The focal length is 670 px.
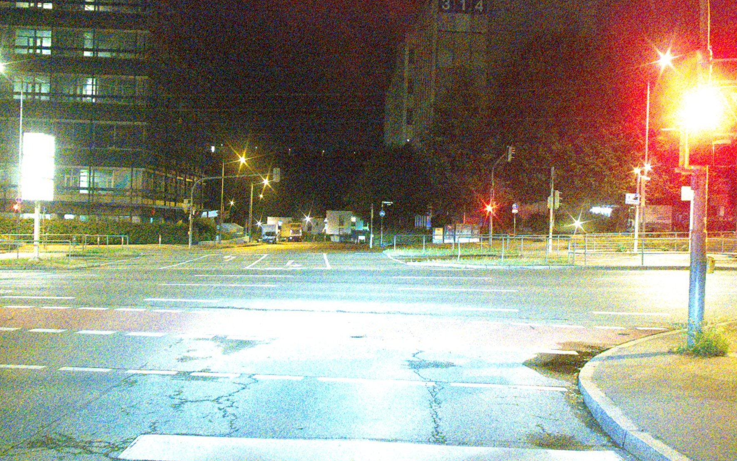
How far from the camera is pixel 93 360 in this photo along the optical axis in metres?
7.53

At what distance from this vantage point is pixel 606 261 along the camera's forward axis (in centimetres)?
2713

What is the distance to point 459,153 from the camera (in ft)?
208

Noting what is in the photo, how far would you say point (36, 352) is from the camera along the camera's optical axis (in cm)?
783

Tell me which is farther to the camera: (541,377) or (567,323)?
(567,323)

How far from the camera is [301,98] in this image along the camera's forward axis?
2774 cm

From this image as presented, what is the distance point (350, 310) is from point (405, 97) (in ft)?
216

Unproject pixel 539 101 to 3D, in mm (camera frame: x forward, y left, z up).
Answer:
(54078, -13796, 9869)

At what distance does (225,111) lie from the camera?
3136 cm

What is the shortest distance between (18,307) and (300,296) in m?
5.49

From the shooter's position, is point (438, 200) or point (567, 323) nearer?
point (567, 323)

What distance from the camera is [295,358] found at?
792 cm

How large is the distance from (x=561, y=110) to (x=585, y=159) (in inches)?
169

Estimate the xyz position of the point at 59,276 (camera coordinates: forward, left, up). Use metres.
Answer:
(20.62, 9.47, -1.35)

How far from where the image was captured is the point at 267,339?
30.6ft

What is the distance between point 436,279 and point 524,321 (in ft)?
26.1

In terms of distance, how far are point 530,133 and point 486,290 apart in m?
39.1

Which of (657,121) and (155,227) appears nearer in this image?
(657,121)

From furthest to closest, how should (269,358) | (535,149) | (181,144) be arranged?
(181,144) > (535,149) > (269,358)

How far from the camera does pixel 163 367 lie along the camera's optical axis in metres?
7.29

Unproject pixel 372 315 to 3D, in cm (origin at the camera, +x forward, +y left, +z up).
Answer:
(1206, -8, -144)

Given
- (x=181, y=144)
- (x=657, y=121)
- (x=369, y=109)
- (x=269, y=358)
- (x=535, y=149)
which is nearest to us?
(x=269, y=358)

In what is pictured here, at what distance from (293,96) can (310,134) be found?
3.74 metres
